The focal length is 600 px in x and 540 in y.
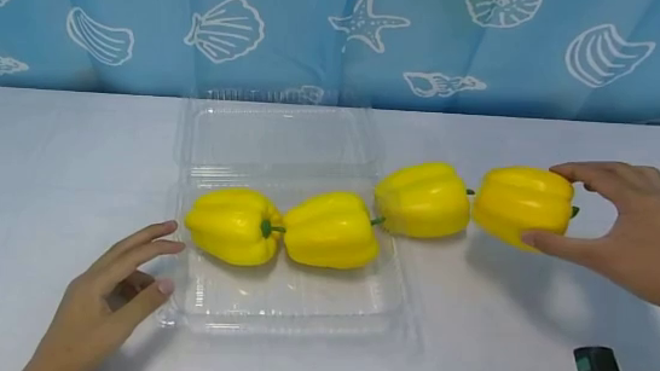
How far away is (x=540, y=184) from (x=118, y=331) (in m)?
0.379

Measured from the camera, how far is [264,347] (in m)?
0.555

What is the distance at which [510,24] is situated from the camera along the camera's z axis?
0.693 metres

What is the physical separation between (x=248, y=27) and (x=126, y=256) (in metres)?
0.341

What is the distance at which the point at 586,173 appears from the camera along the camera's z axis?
0.537 metres

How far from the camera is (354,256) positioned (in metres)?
0.581

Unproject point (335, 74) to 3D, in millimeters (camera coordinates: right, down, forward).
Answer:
(7, -149, 726)

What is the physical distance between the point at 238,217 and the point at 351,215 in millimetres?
105

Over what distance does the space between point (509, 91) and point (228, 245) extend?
1.439 feet

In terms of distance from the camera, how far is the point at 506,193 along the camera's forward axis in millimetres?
550

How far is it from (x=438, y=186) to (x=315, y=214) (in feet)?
0.424

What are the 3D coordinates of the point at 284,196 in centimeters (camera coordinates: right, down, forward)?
(-4.9, 1.3, 64.3)

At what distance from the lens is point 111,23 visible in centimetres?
65.8

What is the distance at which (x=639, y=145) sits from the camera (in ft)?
2.613

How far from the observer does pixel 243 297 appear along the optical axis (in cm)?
58.5

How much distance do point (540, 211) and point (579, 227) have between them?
3.2 cm

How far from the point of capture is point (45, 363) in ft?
1.512

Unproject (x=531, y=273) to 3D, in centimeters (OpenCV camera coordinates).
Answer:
(19.2, 9.3, 63.7)
